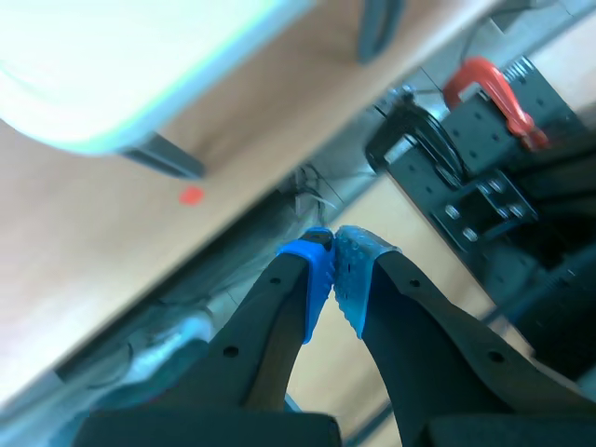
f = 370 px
**Question:** What distance is the brown floor seen at x=85, y=234 from the camera at?
**Answer:** It's about 427 mm away.

**Question:** So how far away from us is the point at x=275, y=81 in this picture?
**Answer:** The camera is 416 mm from the point at x=275, y=81.

**Question:** Work out how far the point at x=517, y=368 is from the brown floor seen at x=85, y=234.
**Answer:** Best guess: 466 mm.

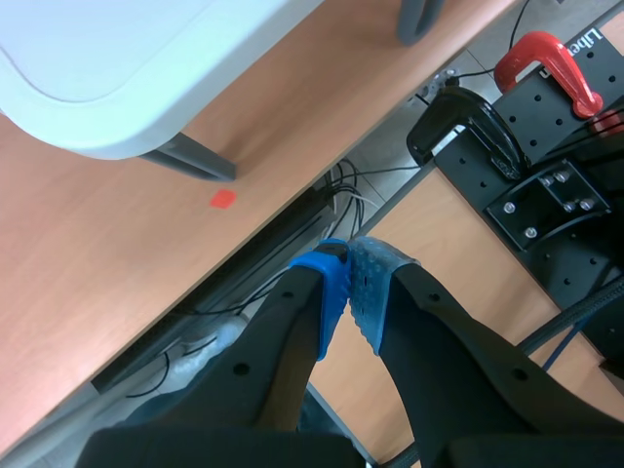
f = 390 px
**Question:** What distance is the point at x=401, y=344 from the camera at?
**Answer:** It's about 101 mm away.

**Question:** So how far away from us is the red clamp seen at x=565, y=65 in this picture?
**Answer:** The camera is 337 mm from the red clamp seen at x=565, y=65.

**Question:** Work out how far the red clamp seen at x=565, y=65 is from the point at x=559, y=300.
**Answer:** Best guess: 213 mm.

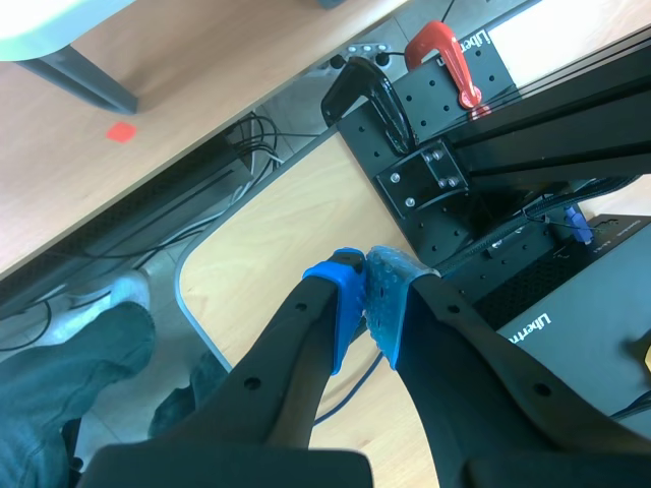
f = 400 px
**Question:** What distance is the red clamp seen at x=455, y=61 from the camera at?
**Answer:** It's about 402 mm away.

**Question:** So how far away from us is the point at x=369, y=309 in this picture?
**Answer:** The camera is 134 mm from the point at x=369, y=309.

**Question:** Work out how far the point at x=422, y=22 is from the red clamp seen at x=455, y=61.
**Answer:** Best guess: 808 mm.

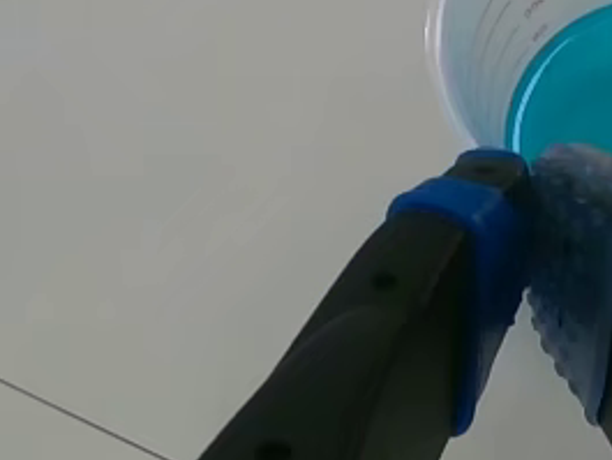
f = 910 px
**Question:** What distance is the point at x=594, y=347 from the camera at?
**Answer:** It's about 112 mm away.

**Question:** So how far away from us is the point at x=460, y=236 in this picture?
**Answer:** The camera is 102 mm from the point at x=460, y=236.

**Question:** Work out how far the point at x=594, y=347 is from the point at x=532, y=202.
**Answer:** Best guess: 22 mm.

